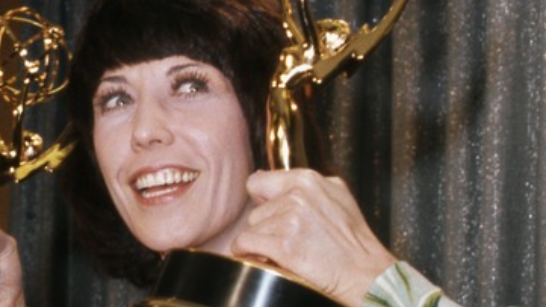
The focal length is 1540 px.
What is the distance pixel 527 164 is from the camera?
2071mm

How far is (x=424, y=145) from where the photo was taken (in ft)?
7.34

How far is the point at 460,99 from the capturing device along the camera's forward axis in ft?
7.13

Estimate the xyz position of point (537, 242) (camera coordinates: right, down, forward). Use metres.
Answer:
(0.34, 0.12, 2.04)

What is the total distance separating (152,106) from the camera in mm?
1548

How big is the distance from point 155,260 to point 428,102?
0.53 m

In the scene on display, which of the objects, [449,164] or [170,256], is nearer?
[170,256]

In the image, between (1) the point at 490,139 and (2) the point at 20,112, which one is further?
(1) the point at 490,139

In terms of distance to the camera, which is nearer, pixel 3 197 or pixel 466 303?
pixel 466 303

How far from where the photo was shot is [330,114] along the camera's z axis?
2393 mm

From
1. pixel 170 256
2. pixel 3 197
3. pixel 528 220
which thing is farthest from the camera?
pixel 3 197

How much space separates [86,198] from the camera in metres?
1.92

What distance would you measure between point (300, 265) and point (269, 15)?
20.9 inches

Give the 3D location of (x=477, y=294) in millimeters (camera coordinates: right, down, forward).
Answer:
(278, 193, 2126)

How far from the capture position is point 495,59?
2126mm

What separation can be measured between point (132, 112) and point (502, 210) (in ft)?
2.30

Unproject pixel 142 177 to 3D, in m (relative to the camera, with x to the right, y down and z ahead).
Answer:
(-0.13, 0.02, 1.54)

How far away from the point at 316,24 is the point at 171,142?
0.32 m

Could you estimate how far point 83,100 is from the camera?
5.62 feet

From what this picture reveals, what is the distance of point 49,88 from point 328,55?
0.56m

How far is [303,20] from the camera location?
1241 mm

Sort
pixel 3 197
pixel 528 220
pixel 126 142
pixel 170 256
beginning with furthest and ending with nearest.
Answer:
1. pixel 3 197
2. pixel 528 220
3. pixel 126 142
4. pixel 170 256

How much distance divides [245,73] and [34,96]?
10.3 inches
